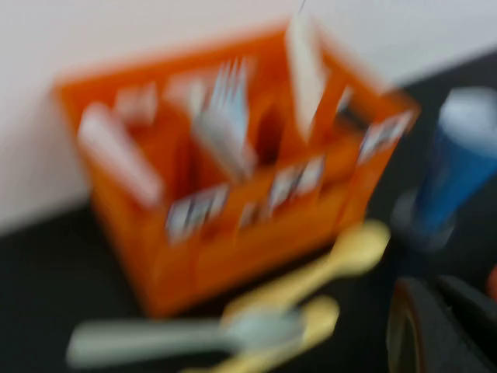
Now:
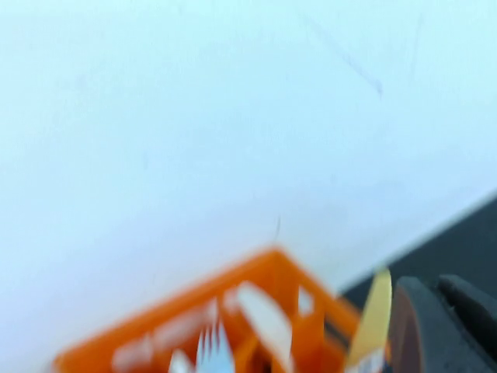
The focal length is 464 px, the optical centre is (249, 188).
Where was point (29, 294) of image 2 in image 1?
out of view
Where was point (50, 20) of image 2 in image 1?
out of view
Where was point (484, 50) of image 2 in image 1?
out of view
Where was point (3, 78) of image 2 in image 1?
out of view
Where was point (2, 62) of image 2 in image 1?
out of view
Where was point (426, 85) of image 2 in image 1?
out of view
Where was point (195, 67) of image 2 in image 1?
out of view
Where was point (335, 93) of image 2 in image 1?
out of view
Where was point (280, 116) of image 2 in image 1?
out of view
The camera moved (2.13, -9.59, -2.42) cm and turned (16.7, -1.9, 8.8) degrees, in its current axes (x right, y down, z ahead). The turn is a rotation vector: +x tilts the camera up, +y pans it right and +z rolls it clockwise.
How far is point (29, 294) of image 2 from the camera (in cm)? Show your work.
Match in image 1: out of view, so can't triangulate
Estimated depth ≈ 31.0 cm
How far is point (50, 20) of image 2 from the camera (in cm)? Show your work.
Match in image 1: out of view, so can't triangulate
Estimated depth ≈ 24.1 cm
